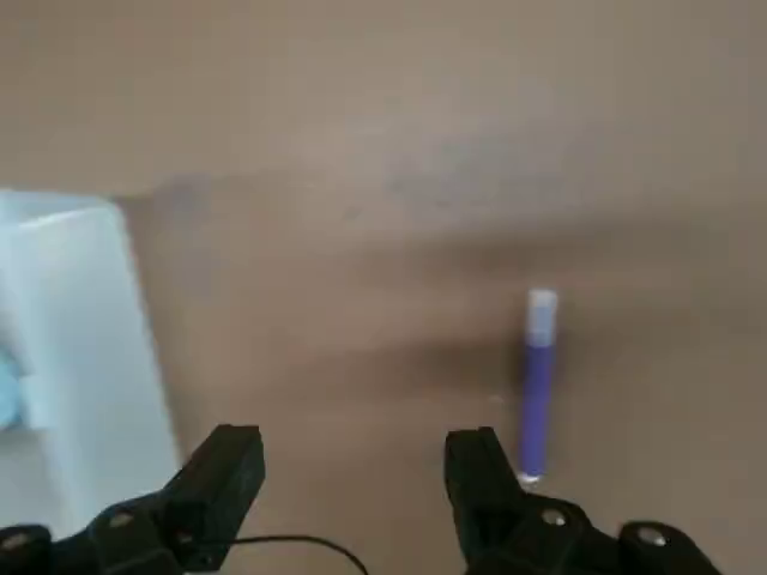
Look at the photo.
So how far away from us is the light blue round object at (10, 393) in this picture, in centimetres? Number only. 37.1
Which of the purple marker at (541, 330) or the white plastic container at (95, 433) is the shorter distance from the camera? purple marker
